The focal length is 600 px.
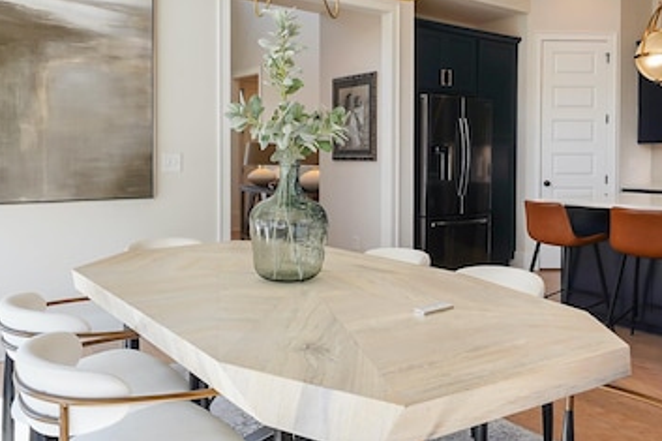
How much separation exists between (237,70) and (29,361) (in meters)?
8.03

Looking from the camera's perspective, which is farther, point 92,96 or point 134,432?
point 92,96

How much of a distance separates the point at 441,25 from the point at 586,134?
1.92 meters

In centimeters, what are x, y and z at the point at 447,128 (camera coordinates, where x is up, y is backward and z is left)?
(83, -530, -105)

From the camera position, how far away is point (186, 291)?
5.95 ft

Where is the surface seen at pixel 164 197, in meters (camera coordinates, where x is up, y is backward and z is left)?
(0.16, -3.87, 1.05)

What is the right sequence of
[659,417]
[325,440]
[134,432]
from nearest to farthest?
[325,440] → [134,432] → [659,417]

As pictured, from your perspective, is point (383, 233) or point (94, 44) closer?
point (94, 44)

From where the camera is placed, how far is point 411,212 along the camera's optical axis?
16.7 feet

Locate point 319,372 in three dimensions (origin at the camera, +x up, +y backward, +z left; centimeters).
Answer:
(-27, -113, 2)

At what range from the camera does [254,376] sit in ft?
3.71

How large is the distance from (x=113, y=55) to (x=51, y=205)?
0.94 m

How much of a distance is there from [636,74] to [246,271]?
5476 millimetres

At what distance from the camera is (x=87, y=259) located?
3676 mm

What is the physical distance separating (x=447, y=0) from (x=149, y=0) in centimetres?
288

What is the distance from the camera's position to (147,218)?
383 cm

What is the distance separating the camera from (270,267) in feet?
6.28

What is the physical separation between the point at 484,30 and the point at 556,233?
305cm

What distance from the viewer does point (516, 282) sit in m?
2.09

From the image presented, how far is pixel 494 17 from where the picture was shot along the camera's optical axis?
6.07 m

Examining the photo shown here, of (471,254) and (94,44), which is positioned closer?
(94,44)

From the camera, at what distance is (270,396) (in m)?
1.11

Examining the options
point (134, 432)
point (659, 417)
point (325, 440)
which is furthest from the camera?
point (659, 417)
